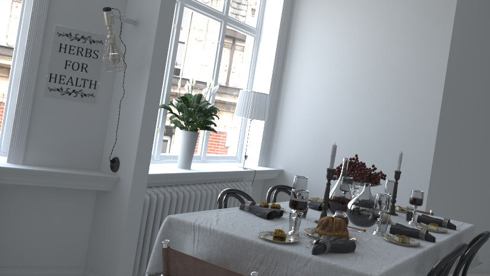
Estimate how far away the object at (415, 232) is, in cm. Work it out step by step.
Opposite edges: (389, 228), (435, 237)
True span ≈ 25.6 cm
Apparent span = √((435 - 389)² + (237 - 228)²) = 47 px
Focal length ≈ 530 px
Distance = focal length · true span / apparent span = 530 · 25.6 / 47 = 288.7 cm
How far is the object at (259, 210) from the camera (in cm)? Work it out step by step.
Opposite edges: (240, 205), (281, 216)
True span ≈ 22.9 cm
Apparent span = √((281 - 240)² + (216 - 205)²) = 42 px
Distance = focal length · true span / apparent span = 530 · 22.9 / 42 = 289.0 cm
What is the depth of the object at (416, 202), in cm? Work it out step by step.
Opposite edges: (418, 190), (413, 227)
True span ≈ 23.4 cm
Apparent span = √((418 - 413)² + (227 - 190)²) = 37 px
Distance = focal length · true span / apparent span = 530 · 23.4 / 37 = 335.2 cm
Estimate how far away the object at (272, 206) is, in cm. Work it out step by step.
Opposite edges: (258, 205), (283, 208)
True span ≈ 14.7 cm
Apparent span = √((283 - 258)² + (208 - 205)²) = 25 px
Distance = focal length · true span / apparent span = 530 · 14.7 / 25 = 311.6 cm
